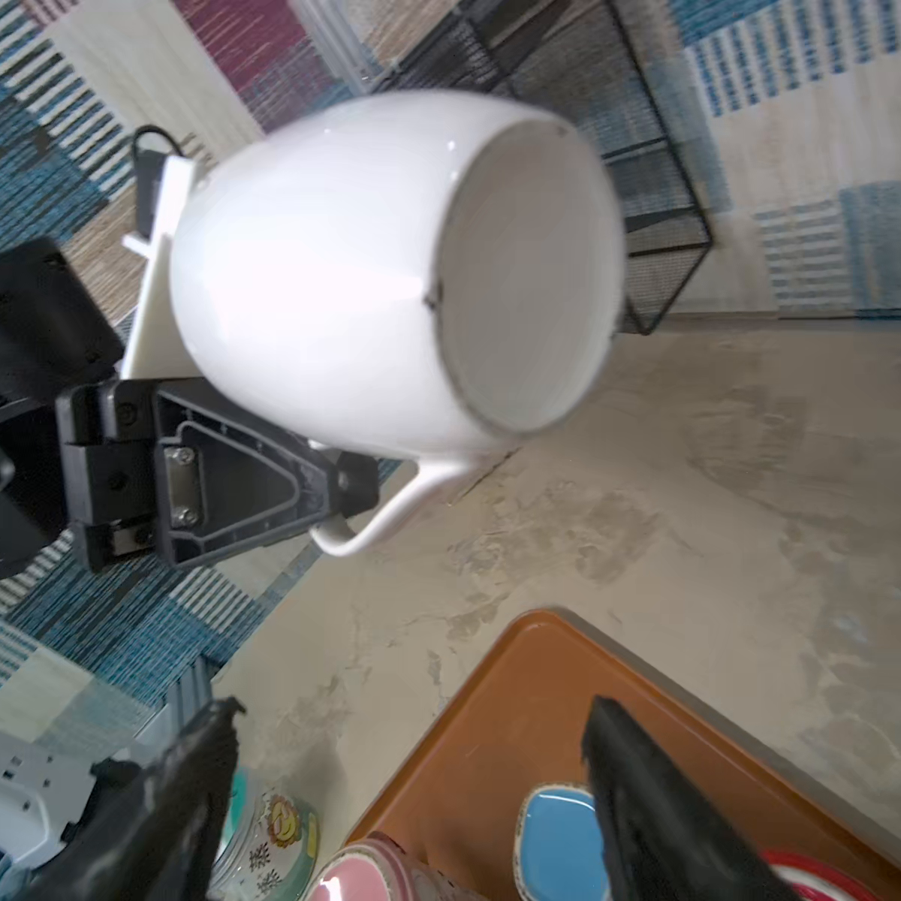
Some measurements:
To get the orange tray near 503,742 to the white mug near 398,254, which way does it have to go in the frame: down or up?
Up.

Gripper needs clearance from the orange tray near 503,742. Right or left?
Left.

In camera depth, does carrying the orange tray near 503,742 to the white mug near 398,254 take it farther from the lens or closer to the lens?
Closer.

